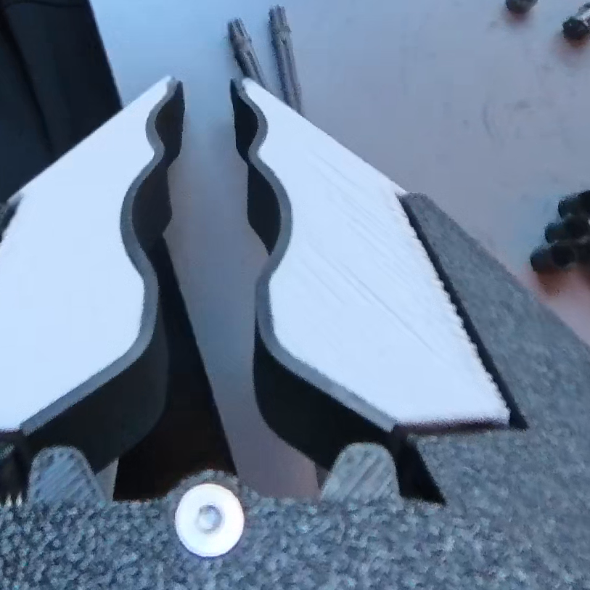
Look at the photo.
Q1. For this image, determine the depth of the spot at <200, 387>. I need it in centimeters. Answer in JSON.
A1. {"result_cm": 15.6}

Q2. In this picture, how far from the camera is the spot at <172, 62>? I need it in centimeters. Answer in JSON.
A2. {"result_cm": 14.7}

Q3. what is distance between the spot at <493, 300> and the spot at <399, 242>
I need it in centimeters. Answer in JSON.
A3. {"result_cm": 1.5}

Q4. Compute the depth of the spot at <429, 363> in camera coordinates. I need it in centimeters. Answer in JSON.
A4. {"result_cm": 7.7}

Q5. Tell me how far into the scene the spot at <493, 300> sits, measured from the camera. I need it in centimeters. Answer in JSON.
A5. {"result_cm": 8.5}

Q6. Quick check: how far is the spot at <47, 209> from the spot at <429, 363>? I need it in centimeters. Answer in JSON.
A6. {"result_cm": 6.0}

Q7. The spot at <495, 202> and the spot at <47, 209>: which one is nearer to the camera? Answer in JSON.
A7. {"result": "spot at <47, 209>"}

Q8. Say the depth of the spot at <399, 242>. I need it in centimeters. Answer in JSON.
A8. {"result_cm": 9.2}

